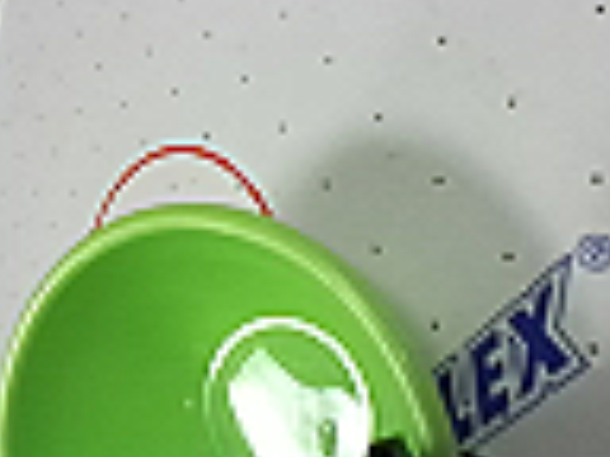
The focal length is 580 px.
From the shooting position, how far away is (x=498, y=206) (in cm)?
12.9

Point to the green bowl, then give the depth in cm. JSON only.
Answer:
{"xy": [219, 371], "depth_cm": 16.9}

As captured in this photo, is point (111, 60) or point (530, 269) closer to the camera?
point (530, 269)

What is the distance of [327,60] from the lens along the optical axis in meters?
0.164

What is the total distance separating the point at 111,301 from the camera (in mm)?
154

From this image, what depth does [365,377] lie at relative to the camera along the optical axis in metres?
0.146

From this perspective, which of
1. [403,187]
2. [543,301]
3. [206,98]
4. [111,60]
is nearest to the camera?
[543,301]

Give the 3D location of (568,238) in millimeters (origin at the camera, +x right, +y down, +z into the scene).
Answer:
(56, 2, 119)

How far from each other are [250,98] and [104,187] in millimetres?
90

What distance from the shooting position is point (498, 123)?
0.425 ft

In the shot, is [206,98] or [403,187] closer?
[403,187]

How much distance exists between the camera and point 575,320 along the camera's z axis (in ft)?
0.388

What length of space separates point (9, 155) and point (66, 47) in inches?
2.85

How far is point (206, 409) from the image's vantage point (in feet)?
0.562

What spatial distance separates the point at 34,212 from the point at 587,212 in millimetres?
250

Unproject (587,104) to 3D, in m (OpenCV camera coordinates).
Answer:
(0.059, -0.026, 0.117)

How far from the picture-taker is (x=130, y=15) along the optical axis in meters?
0.232
